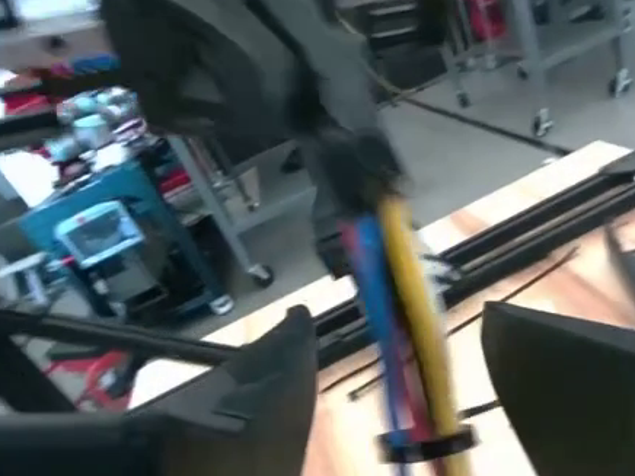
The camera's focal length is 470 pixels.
Between the surface at (289, 61) and the surface at (602, 15), the one closer to the camera is the surface at (289, 61).
